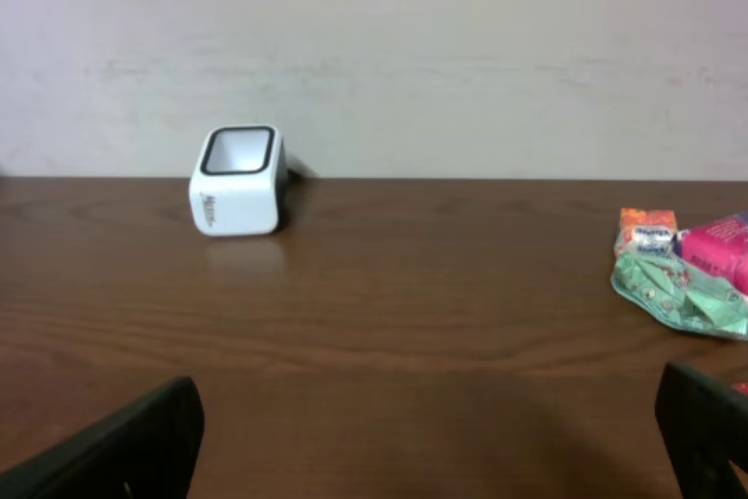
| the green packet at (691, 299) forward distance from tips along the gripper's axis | 0.210 metres |
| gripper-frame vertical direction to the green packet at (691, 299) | down |
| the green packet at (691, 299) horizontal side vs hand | right |
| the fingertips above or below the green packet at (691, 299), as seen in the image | below |
